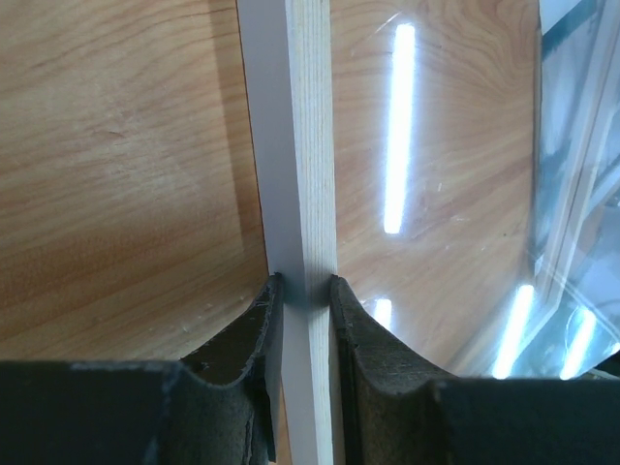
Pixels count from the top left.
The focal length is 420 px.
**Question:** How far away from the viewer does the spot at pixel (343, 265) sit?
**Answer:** I'd say 188 mm.

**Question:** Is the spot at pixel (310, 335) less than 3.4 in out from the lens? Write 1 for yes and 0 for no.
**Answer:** 0

